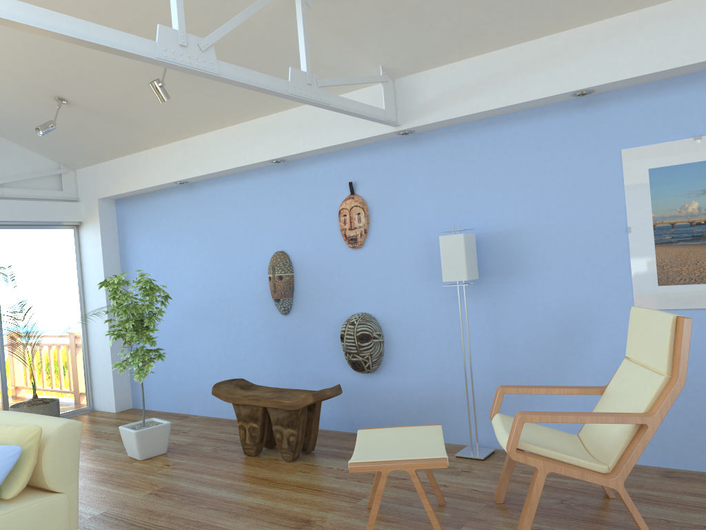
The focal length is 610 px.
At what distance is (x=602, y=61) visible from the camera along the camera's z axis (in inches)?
134

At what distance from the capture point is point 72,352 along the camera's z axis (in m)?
6.38

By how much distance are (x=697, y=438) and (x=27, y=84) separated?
17.5ft

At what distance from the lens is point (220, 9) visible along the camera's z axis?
3.74m

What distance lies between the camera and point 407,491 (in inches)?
137

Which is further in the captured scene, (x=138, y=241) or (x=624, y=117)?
(x=138, y=241)

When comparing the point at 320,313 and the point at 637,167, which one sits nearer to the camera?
the point at 637,167

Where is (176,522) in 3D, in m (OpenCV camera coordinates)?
(-0.96, 1.40, 3.32)

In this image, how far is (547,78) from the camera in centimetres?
359

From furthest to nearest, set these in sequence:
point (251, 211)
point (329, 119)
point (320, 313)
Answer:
point (251, 211), point (320, 313), point (329, 119)

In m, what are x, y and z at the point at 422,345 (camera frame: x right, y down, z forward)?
(0.50, 0.58, 4.40)

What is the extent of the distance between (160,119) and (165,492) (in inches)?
118

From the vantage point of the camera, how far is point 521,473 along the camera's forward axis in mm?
3621

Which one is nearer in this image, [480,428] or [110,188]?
[480,428]

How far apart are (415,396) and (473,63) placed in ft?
7.62

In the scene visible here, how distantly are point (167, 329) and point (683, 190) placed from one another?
4.65m

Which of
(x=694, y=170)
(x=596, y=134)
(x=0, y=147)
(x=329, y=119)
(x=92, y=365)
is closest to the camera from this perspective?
(x=694, y=170)

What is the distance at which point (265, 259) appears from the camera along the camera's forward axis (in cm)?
524

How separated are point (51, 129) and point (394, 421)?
362cm

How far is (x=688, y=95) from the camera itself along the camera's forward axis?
3356 mm

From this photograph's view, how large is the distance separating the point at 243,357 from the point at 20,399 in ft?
7.70

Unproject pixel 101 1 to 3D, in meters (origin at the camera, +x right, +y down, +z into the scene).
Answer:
(-1.57, -1.64, 3.82)

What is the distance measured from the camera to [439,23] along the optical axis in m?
3.60
